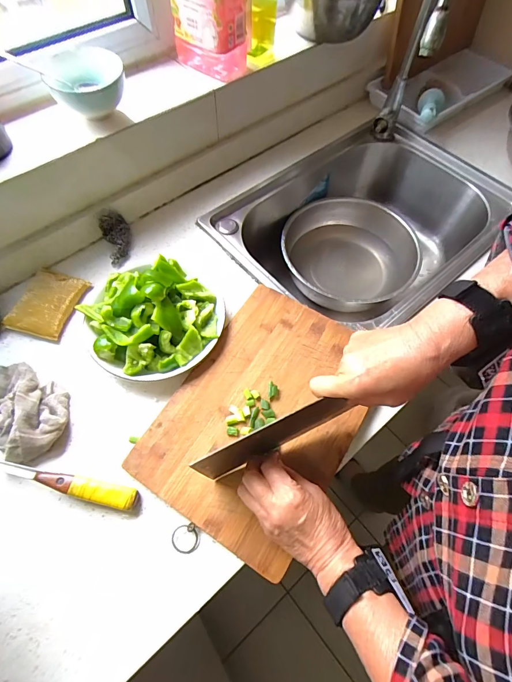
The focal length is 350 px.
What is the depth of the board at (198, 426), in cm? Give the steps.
Edges: (347, 329), (196, 527)
True size ≈ 32.7 cm
Apparent size = sqrt((347 - 196)^2 + (527 - 329)^2) = 249 px
Distance = focal length * true size / apparent size = 350 * 32.7 / 249 = 46.0 cm
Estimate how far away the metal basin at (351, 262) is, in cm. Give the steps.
Edges: (282, 255), (421, 255)
True size ≈ 30.5 cm
Apparent size = 421 - 282 = 139 px
Distance = focal length * true size / apparent size = 350 * 30.5 / 139 = 76.8 cm
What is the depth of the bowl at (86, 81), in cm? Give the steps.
Edges: (40, 77), (124, 77)
True size ≈ 12.6 cm
Apparent size = 124 - 40 = 84 px
Distance = focal length * true size / apparent size = 350 * 12.6 / 84 = 52.5 cm
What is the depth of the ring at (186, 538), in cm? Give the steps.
Edges: (185, 523), (185, 555)
True size ≈ 3.6 cm
Apparent size = 555 - 523 = 32 px
Distance = focal length * true size / apparent size = 350 * 3.6 / 32 = 39.4 cm
